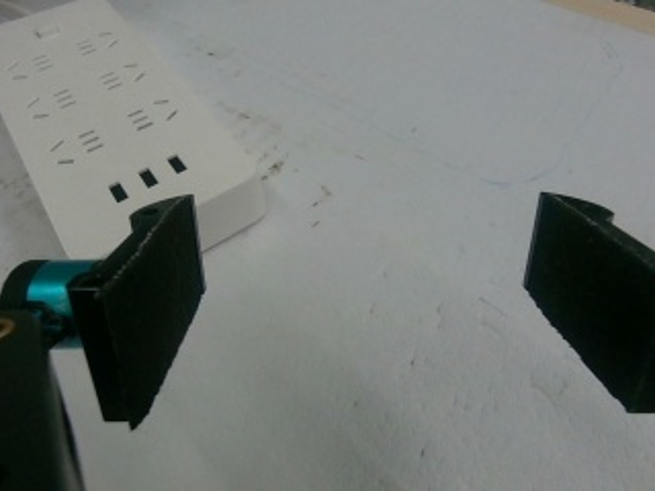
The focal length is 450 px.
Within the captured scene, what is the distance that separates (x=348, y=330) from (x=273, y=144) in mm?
121

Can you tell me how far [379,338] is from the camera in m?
0.182

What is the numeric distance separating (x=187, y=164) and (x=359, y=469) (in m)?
0.145

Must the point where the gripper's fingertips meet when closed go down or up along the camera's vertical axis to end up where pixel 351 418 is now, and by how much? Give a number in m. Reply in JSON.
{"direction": "down", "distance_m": 0.057}

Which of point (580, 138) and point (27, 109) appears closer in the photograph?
point (27, 109)

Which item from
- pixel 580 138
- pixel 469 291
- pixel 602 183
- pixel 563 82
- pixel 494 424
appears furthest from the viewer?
pixel 563 82

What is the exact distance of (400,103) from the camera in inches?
10.68

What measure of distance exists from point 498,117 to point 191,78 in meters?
0.196

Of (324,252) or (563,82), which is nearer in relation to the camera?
(324,252)

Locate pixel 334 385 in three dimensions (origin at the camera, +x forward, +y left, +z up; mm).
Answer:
(171, -3, -54)

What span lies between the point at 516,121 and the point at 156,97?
7.95 inches

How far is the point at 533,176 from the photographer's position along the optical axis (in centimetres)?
23.2

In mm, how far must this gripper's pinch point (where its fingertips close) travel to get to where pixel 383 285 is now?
87

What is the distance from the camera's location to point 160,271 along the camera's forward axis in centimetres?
9.0

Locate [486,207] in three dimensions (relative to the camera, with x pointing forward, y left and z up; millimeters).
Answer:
(221, -79, 19)

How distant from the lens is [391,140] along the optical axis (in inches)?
9.91

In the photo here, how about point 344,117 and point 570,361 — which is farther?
point 344,117

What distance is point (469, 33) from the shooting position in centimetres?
31.6

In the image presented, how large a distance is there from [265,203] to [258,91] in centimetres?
9.6

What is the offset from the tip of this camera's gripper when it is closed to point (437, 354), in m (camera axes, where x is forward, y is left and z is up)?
(0.065, -0.035, -0.037)

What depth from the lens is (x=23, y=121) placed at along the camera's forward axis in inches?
8.79

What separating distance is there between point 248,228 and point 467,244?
0.105m

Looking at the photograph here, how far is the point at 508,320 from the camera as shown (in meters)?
0.185

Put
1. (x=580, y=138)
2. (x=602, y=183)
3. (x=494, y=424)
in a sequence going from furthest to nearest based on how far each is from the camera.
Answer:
(x=580, y=138) > (x=602, y=183) > (x=494, y=424)

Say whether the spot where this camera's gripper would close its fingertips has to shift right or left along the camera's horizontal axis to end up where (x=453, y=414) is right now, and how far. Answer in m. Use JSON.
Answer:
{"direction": "right", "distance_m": 0.037}

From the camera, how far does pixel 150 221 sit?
0.092 meters

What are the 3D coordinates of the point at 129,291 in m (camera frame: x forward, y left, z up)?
(0.077, 0.034, -0.008)
